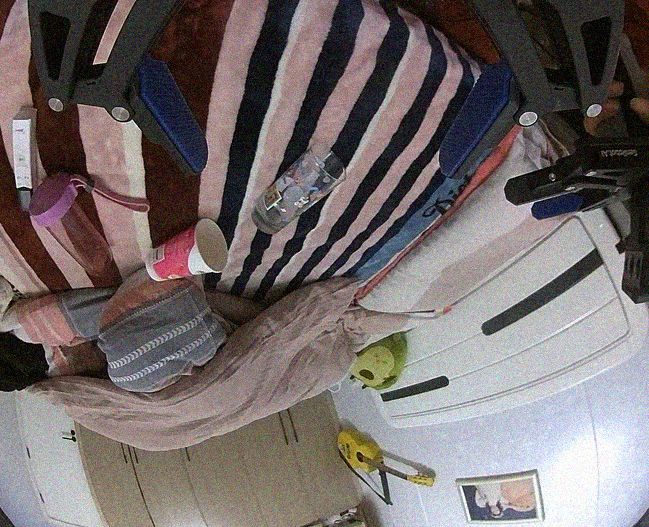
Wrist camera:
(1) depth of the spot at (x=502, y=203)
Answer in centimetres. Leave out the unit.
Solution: 42.1
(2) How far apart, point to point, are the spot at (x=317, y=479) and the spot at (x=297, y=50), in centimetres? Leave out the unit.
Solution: 245.5
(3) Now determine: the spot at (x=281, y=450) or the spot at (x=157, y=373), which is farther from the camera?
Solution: spot at (x=281, y=450)
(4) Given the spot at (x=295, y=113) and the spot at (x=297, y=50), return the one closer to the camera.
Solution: spot at (x=297, y=50)
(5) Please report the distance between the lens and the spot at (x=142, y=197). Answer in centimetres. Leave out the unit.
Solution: 30.0
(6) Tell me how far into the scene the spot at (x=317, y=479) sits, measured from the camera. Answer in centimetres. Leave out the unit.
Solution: 170.2
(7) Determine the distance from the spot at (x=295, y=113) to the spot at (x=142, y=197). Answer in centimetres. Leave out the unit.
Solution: 22.7
